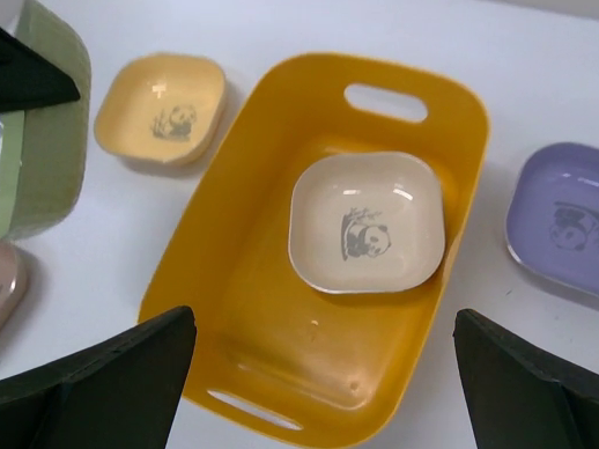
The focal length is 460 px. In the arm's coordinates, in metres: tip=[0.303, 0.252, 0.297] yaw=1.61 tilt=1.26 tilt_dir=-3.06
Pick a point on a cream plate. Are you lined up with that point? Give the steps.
Cream plate: pixel (367, 234)
Spot straight below the gripper: (379, 396)
Offset right in the image ≈ -0.008 m
Offset up in the image ≈ 0.155 m
Image right, in the arm's axes = (cos(yaw), sin(yaw)) = (cos(1.61), sin(1.61)) = (-0.039, 0.999)
Image up, in the arm's axes = (-sin(yaw), cos(yaw)) = (-0.999, -0.039)
Move = offset right · image right + offset up · image up = -0.008 · (-0.039, 0.999) + 0.155 · (-0.999, -0.039) = (-0.155, -0.014) m
Target = tip + move = (0.303, 0.252) + (-0.155, -0.014) = (0.148, 0.238) m
Length of the move = √((-0.155)² + (-0.014)²) = 0.156 m
Lined up (within 0.02 m)? 0.156 ≥ 0.02, so no
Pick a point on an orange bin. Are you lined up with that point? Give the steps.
Orange bin: pixel (302, 365)
Spot straight below the gripper: (379, 396)
Offset right in the image ≈ -0.071 m
Offset up in the image ≈ 0.030 m
Image right, in the arm's axes = (cos(yaw), sin(yaw)) = (cos(1.61), sin(1.61)) = (-0.039, 0.999)
Image up, in the arm's axes = (-sin(yaw), cos(yaw)) = (-0.999, -0.039)
Move = offset right · image right + offset up · image up = -0.071 · (-0.039, 0.999) + 0.030 · (-0.999, -0.039) = (-0.027, -0.072) m
Target = tip + move = (0.303, 0.252) + (-0.027, -0.072) = (0.276, 0.180) m
Length of the move = √((-0.027)² + (-0.072)²) = 0.077 m
Lined up (within 0.02 m)? 0.077 ≥ 0.02, so no
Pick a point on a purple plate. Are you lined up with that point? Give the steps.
Purple plate: pixel (596, 216)
Spot straight below the gripper: (379, 396)
Offset right in the image ≈ 0.216 m
Offset up in the image ≈ 0.166 m
Image right, in the arm's axes = (cos(yaw), sin(yaw)) = (cos(1.61), sin(1.61)) = (-0.039, 0.999)
Image up, in the arm's axes = (-sin(yaw), cos(yaw)) = (-0.999, -0.039)
Move = offset right · image right + offset up · image up = 0.216 · (-0.039, 0.999) + 0.166 · (-0.999, -0.039) = (-0.174, 0.209) m
Target = tip + move = (0.303, 0.252) + (-0.174, 0.209) = (0.129, 0.461) m
Length of the move = √((-0.174)² + 0.209²) = 0.272 m
Lined up (within 0.02 m)? 0.272 ≥ 0.02, so no
